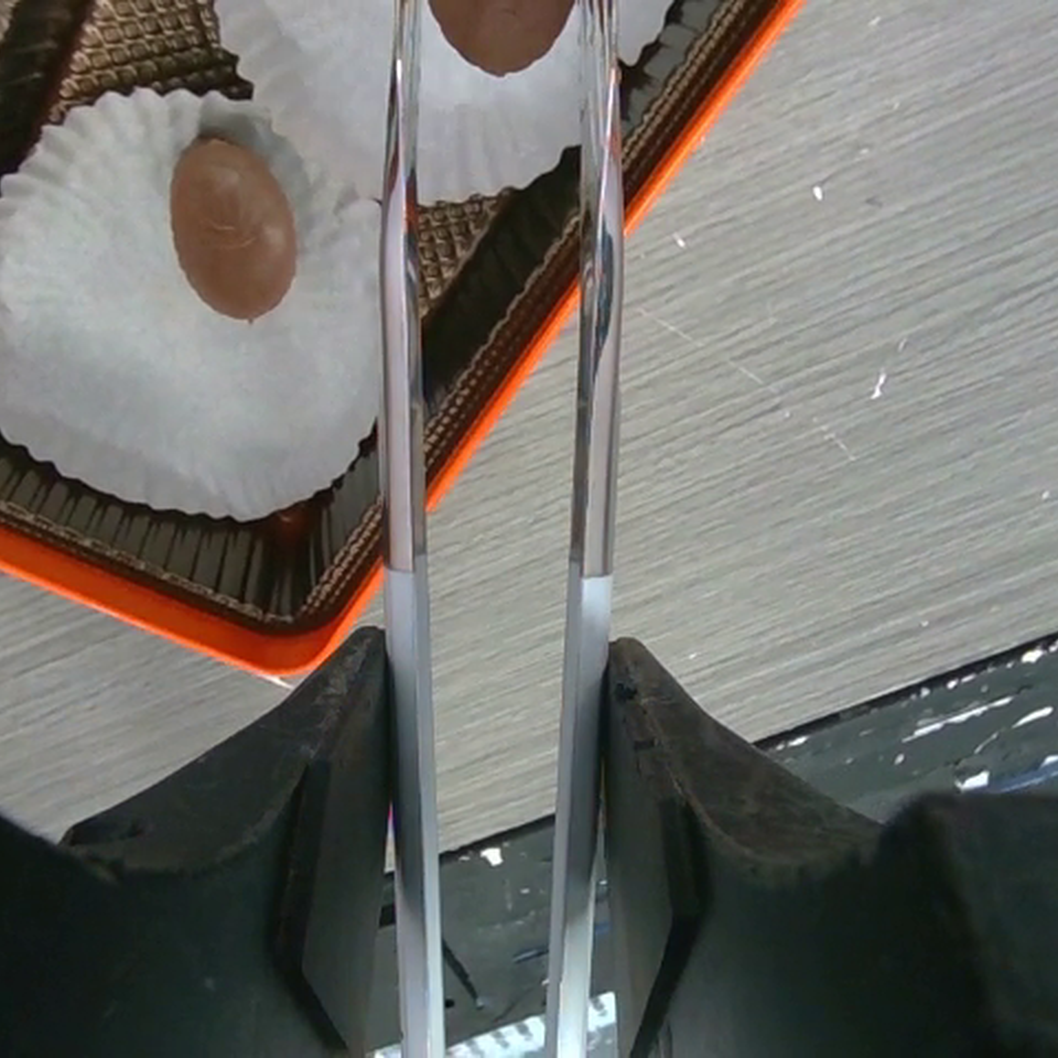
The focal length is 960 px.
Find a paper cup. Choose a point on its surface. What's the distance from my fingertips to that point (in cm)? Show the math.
Where the fingertips would meet: pixel (490, 649), depth ≈ 14.9 cm
Paper cup: pixel (199, 408), depth ≈ 22.2 cm
Forward = object depth - fingertip depth = 22.2 - 14.9 = 7.3 cm
Right of the fingertips ≈ -6.9 cm
Down from the fingertips ≈ -4.7 cm
Total distance = √(forward² + right² + down²) = √(7.3² + (-6.9)² + (-4.7)²) = 11.1 cm
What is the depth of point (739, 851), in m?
0.061
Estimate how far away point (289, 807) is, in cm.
7.9
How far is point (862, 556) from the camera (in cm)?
28.8
